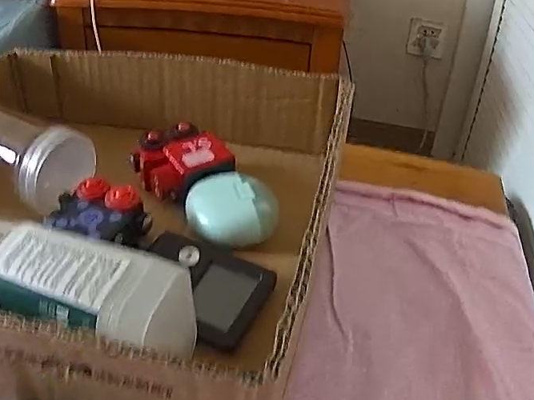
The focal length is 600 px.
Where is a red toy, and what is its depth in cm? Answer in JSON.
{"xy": [186, 159], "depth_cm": 35.1}
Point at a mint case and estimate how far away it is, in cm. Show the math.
Location: (231, 209)
Edges: (187, 195), (277, 225)
Span in the image = √((277 − 187)² + (225 − 195)²) = 95 px
Actual span ≈ 5.4 cm
Depth = focal length × actual span ÷ span in the image = 600 × 5.4 ÷ 95 = 34.1 cm
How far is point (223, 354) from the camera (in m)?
0.281
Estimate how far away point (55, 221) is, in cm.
30.9
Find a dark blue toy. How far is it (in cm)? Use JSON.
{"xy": [98, 211], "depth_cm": 30.8}
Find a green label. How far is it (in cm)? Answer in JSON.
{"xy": [94, 283], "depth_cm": 23.1}
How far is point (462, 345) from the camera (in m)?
0.303
